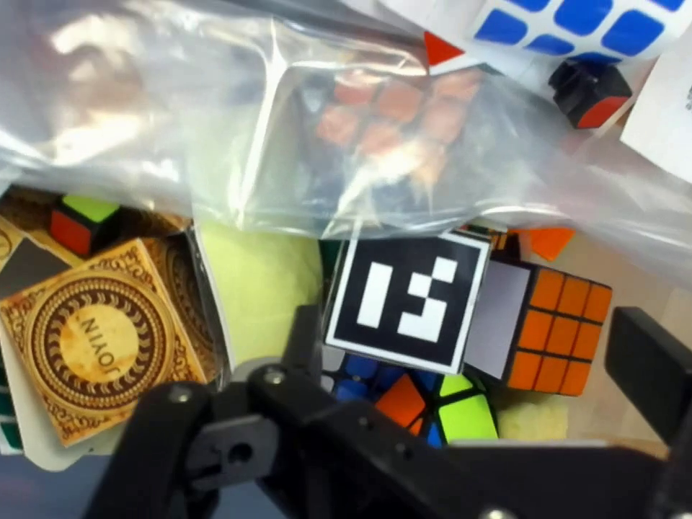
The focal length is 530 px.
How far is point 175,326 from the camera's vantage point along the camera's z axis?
0.619 feet

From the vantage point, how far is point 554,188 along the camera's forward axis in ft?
0.629

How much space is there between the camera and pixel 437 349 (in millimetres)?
207

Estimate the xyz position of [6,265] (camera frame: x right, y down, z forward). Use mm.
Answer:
(-119, 2, 192)

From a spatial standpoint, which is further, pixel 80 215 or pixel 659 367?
pixel 80 215

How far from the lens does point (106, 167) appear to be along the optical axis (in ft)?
0.563

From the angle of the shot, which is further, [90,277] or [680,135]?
[680,135]

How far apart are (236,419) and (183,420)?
1.4 centimetres

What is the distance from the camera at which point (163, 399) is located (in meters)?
0.105

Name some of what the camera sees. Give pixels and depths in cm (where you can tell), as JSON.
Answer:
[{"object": "clear plastic bag", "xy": [195, 129]}, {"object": "white-and-blue cube", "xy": [577, 21]}, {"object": "orange-faced cube", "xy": [559, 332], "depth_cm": 24.1}, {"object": "JOYIN box", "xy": [101, 346], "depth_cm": 19.0}]

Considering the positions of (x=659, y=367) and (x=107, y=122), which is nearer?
(x=659, y=367)

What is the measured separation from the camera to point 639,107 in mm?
200

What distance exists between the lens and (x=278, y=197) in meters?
0.199

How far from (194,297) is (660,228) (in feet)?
0.586

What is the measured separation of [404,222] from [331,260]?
2.41 inches

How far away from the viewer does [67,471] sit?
0.236 m

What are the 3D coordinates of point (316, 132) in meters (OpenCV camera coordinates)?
(-0.011, -0.048, 0.202)

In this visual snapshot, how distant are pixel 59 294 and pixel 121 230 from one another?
31mm
